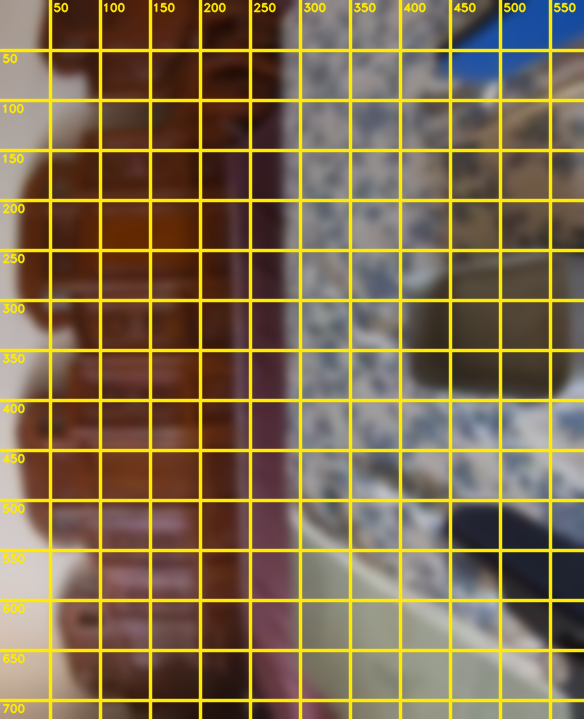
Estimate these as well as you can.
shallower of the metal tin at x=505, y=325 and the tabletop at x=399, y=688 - the metal tin
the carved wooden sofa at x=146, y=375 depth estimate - 5.0 feet
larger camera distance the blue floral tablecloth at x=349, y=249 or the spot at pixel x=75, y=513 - the spot at pixel x=75, y=513
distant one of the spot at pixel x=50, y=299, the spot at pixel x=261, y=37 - the spot at pixel x=50, y=299
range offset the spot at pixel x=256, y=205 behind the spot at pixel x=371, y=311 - 2.0 feet
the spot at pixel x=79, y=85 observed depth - 4.6 feet
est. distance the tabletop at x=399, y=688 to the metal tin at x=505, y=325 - 1.9 feet
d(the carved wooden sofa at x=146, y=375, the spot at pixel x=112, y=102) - 2.8 feet
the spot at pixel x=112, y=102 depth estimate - 4.6 feet
